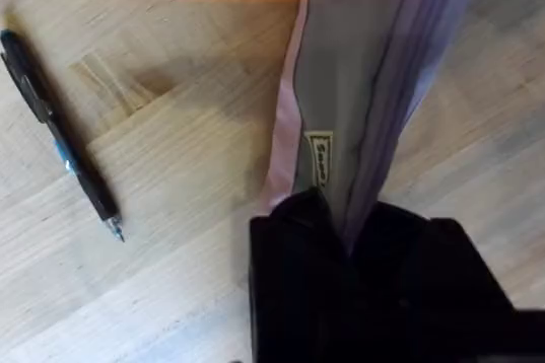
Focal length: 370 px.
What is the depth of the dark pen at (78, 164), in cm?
22.7
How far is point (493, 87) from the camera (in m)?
0.25
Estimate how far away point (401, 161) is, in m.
0.25
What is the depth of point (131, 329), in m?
0.27
